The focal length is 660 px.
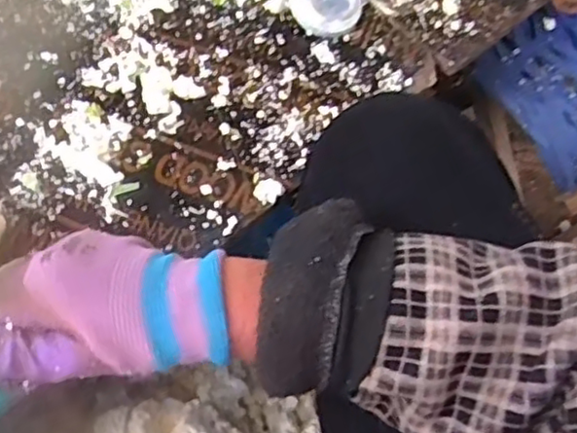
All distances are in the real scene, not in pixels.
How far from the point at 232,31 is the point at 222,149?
0.128 metres

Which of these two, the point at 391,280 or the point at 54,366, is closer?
the point at 54,366

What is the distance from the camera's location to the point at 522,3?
0.687m

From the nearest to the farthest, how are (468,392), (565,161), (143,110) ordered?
(468,392)
(143,110)
(565,161)

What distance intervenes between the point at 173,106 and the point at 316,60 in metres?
0.138

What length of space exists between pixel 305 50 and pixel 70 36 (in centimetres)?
21.2

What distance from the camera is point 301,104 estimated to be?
1.903 ft

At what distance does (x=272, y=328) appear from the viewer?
0.340 metres

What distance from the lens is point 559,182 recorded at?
727mm

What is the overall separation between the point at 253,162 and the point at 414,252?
21.4 centimetres

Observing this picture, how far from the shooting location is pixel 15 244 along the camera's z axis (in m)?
0.493

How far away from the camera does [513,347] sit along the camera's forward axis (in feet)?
1.137

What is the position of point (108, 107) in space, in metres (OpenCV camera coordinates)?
(-0.154, -0.092, 0.553)

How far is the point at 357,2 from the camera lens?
633 millimetres

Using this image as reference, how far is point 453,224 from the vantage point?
0.500 meters

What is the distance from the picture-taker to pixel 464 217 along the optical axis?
0.495 m

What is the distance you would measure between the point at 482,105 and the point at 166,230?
501 millimetres

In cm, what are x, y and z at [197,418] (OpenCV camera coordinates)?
(-8.4, 18.2, 58.3)

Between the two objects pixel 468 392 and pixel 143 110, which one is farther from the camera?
pixel 143 110

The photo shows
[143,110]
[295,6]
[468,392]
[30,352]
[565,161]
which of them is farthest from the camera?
[565,161]

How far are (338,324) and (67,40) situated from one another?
0.394 metres

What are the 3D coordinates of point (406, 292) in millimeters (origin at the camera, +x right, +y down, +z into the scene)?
(60, 40, 353)
